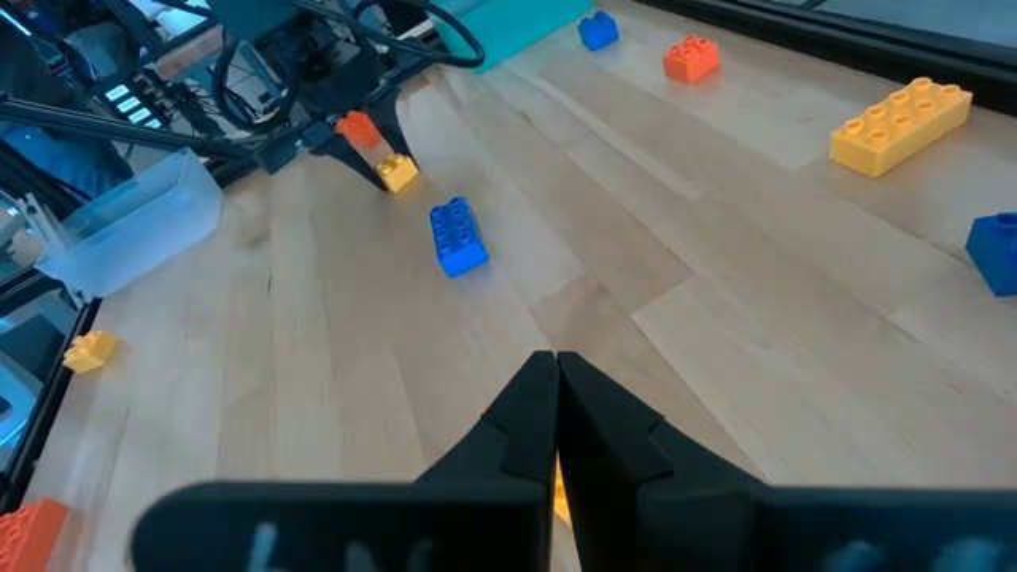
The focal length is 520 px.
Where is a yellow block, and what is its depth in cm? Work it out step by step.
Pixel: (924, 110)
Endpoints: (885, 101), (916, 149)
Size in the image = sqrt((916 - 885)^2 + (149 - 101)^2) = 57 px
True size ≈ 3.5 cm
Depth = focal length * true size / size in the image = 520 * 3.5 / 57 = 31.9 cm
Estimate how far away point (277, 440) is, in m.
0.347
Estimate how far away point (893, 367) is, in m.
0.231
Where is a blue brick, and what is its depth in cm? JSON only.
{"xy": [598, 29], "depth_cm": 53.2}
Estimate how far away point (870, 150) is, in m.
0.293
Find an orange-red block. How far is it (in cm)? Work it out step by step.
Pixel: (693, 56)
Endpoints: (663, 59), (719, 59)
Size in the image = 719 - 663 = 56 px
True size ≈ 4.5 cm
Depth = focal length * true size / size in the image = 520 * 4.5 / 56 = 41.8 cm
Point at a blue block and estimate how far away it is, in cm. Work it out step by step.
Pixel: (461, 251)
Endpoints: (434, 244), (478, 229)
Size in the image = sqrt((478 - 434)^2 + (244 - 229)^2) = 46 px
True size ≈ 3.5 cm
Depth = focal length * true size / size in the image = 520 * 3.5 / 46 = 39.6 cm
